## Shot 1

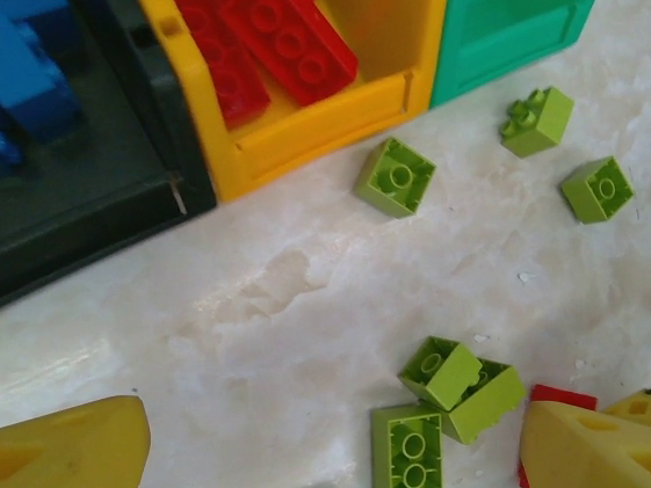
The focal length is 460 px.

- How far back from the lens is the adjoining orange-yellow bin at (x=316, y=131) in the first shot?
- Approx. 8.4 in.
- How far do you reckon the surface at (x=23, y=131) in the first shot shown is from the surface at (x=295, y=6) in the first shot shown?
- Approx. 5.3 in.
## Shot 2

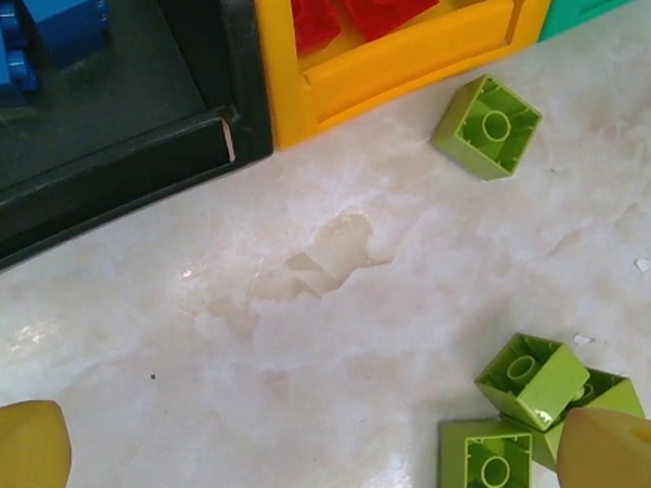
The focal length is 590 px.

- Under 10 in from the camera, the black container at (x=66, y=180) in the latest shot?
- Yes.
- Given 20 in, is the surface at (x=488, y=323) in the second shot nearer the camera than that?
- Yes.
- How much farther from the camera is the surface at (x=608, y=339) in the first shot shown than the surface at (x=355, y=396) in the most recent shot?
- 2.4 in.
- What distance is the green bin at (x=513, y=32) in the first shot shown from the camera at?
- Approx. 9.8 in.
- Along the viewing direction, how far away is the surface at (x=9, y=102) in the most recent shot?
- Approx. 7.8 in.
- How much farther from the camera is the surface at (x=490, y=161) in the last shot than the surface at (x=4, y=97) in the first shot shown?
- 3.0 in.
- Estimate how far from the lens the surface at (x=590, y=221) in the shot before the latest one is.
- Approx. 11.8 in.
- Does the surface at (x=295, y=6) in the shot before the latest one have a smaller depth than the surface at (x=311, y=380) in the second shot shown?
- Yes.
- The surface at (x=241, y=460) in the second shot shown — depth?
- Approx. 9.2 in.
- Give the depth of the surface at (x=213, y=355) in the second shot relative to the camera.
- Approx. 9.1 in.
